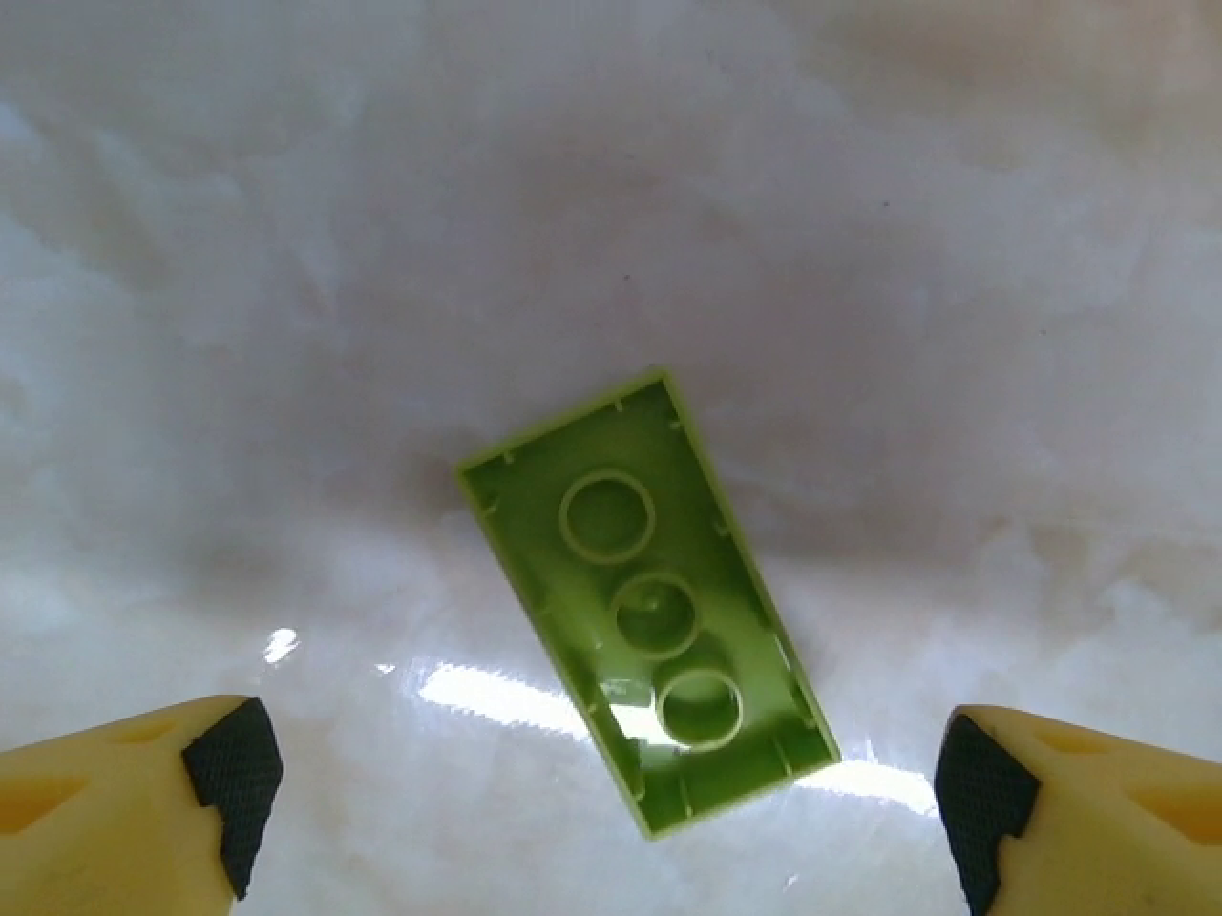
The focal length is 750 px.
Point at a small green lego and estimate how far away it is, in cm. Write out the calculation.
Position in the image: (600, 506)
Opposite edges: (560, 418), (739, 798)
Apparent span = sqrt((739 - 560)^2 + (798 - 418)^2) = 420 px
Actual span ≈ 6.9 cm
Depth = focal length * actual span / apparent span = 750 * 6.9 / 420 = 12.3 cm
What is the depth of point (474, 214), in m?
0.106
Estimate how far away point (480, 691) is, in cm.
12.2
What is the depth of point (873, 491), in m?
0.115
